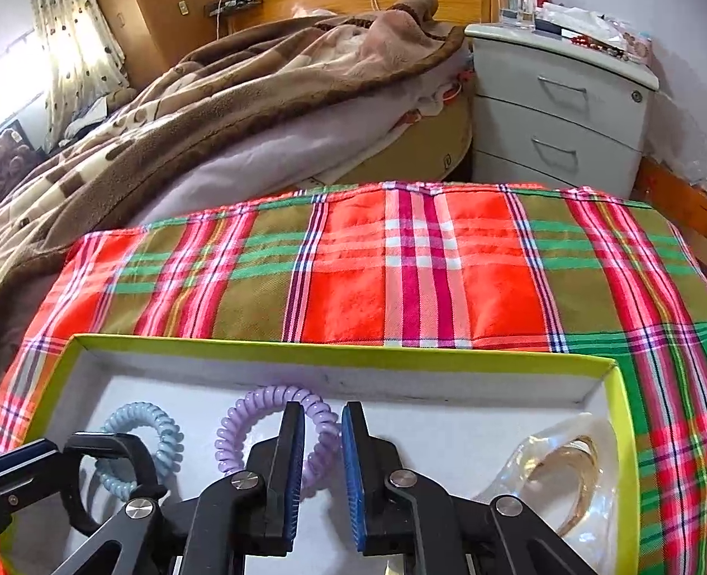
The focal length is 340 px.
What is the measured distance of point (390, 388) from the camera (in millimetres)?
134

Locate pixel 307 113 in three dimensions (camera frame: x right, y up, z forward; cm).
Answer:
(-6.0, 25.2, 45.0)

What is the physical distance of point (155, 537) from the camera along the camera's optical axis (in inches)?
1.99

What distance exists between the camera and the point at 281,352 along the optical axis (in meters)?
0.132

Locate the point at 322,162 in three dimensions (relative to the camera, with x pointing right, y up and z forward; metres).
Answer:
(-0.043, 0.187, 0.490)

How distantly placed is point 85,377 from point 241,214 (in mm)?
162

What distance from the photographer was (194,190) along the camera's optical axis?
39.6 cm

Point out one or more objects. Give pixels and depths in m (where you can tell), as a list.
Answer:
- grey nightstand [563,103]: 0.517 m
- black bangle [110,447]
- plaid cloth [435,287]: 0.175 m
- pale blue coil band [144,419]
- lilac coil band [261,405]
- clear bag [569,477]

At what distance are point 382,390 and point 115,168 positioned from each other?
46.3 centimetres

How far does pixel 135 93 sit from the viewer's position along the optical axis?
5.454ft

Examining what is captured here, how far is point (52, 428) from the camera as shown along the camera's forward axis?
12.7 centimetres

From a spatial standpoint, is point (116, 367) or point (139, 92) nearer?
point (116, 367)

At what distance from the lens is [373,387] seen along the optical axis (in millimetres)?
136

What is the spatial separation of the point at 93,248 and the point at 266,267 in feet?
0.675

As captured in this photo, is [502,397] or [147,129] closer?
[502,397]

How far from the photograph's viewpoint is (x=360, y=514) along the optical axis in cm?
6.6

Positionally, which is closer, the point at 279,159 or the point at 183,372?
the point at 183,372

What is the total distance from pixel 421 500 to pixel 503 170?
31.65 inches
